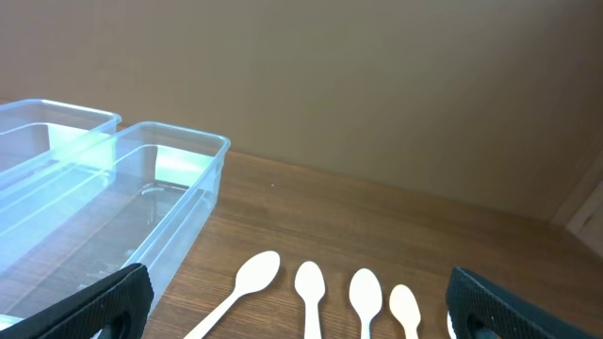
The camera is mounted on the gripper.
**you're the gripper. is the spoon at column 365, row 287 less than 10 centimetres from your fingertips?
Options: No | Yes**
No

